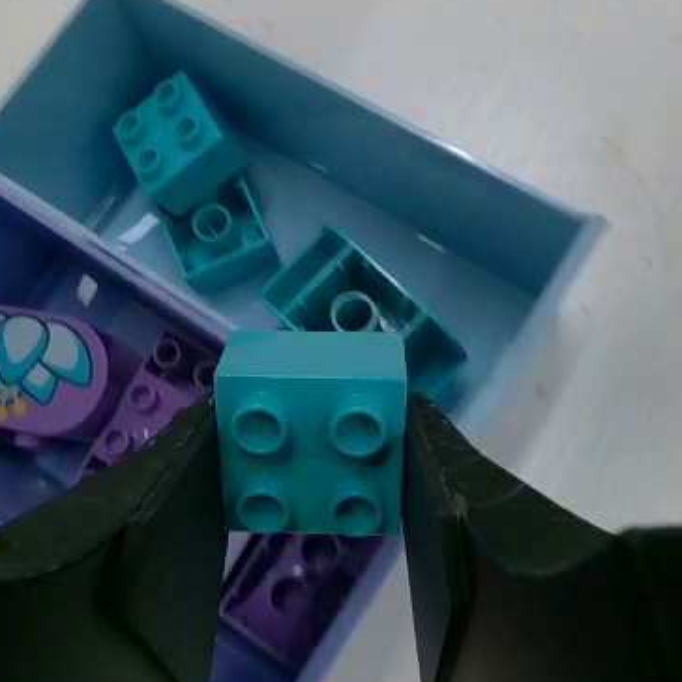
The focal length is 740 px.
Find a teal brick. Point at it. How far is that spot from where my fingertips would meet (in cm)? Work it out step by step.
Where the fingertips would meet: pixel (313, 407), depth ≈ 14.9 cm
Teal brick: pixel (310, 401), depth ≈ 11.9 cm
Forward = object depth - fingertip depth = 11.9 - 14.9 = -3.0 cm
Right of the fingertips ≈ 0.1 cm
Down from the fingertips ≈ -0.4 cm
Total distance = sqrt(forward^2 + right^2 + down^2) = sqrt((-3.0)^2 + 0.1^2 + (-0.4)^2) = 3.0 cm
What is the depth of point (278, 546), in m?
0.218
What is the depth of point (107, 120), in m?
0.252
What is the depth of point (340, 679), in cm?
23.1
